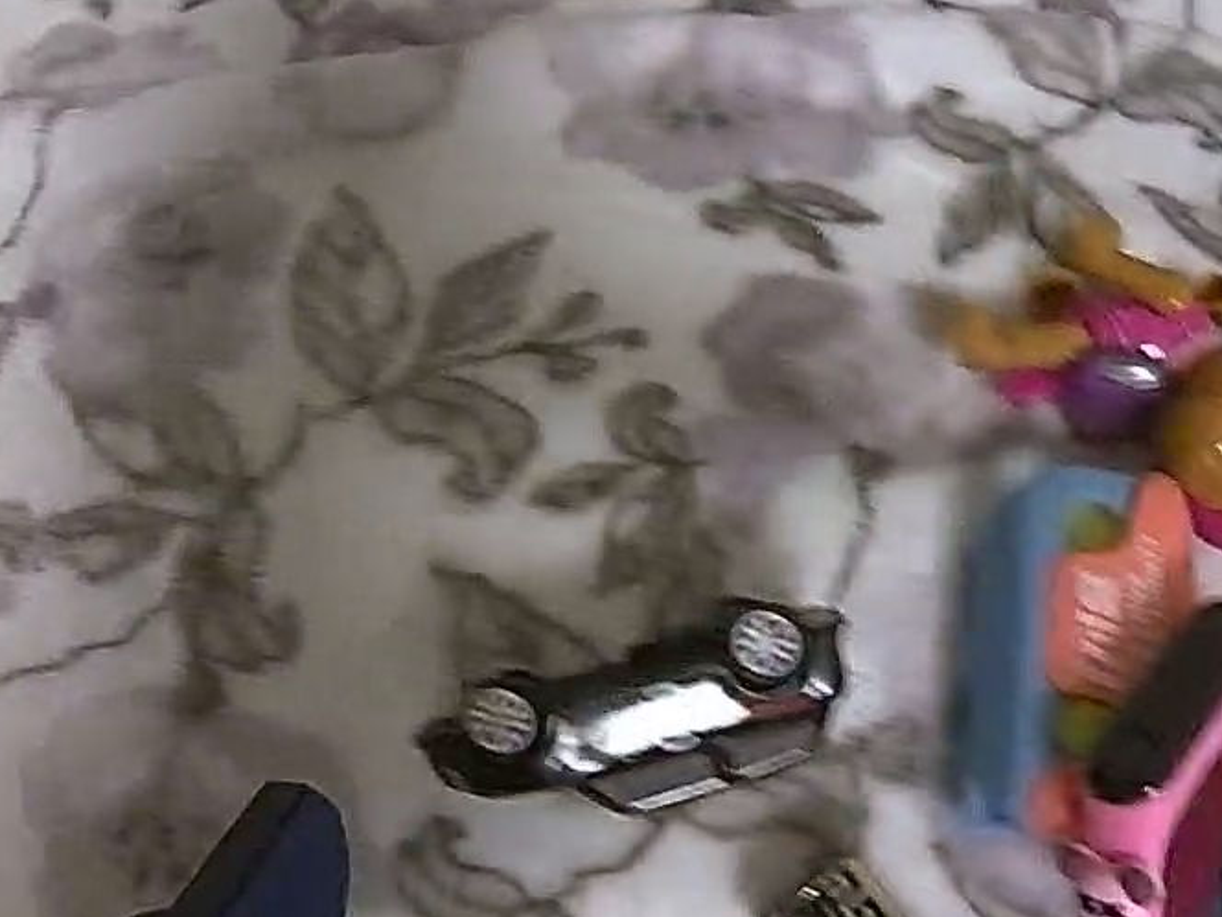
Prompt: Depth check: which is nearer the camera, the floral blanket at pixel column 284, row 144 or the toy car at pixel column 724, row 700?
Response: The toy car.

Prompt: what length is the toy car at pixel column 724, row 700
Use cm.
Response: Approx. 6.7 cm.

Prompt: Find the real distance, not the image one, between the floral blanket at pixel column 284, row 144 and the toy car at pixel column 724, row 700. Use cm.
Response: Approx. 16.5 cm.

